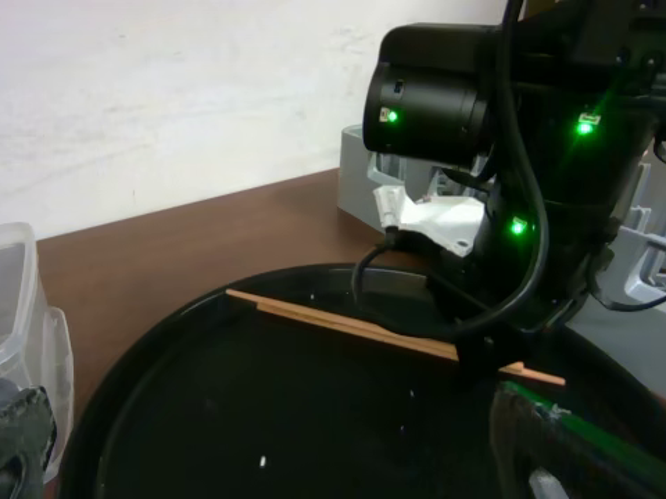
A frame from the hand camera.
Query: how far forward must the claw go to be level with the chopstick
Use inches.
Result: 10.3
Query: Please report the left/right offset of the chopstick from the gripper. Use inches.
Result: 0.3 right
Query: What forward distance along the gripper's axis separates the fingertips from the round tray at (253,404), in inches?
Result: 6.5
Query: The round tray — left of the gripper or not? True or false?
Result: true
